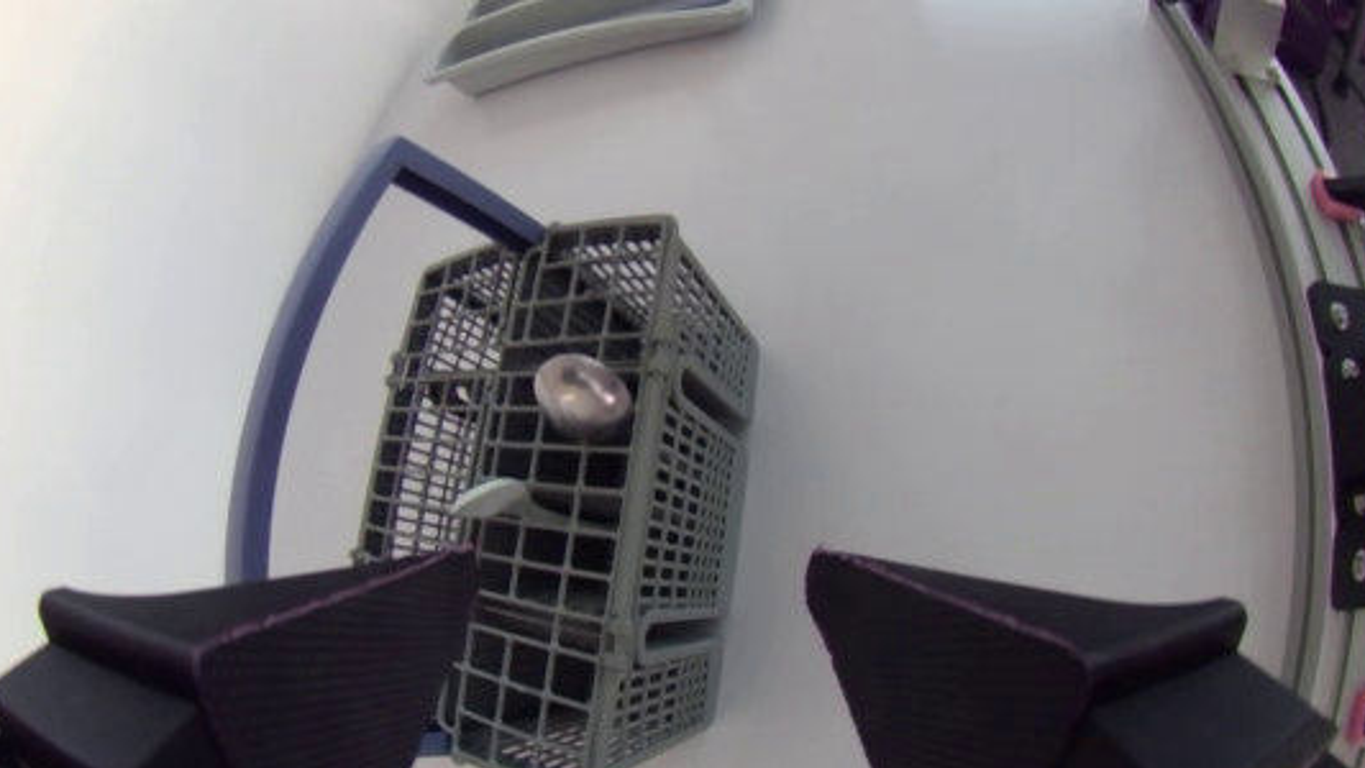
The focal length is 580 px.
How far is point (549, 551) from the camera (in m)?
0.205
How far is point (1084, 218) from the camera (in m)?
0.241
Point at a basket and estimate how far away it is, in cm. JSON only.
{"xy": [615, 308], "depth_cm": 22.2}
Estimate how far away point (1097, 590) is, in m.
0.198
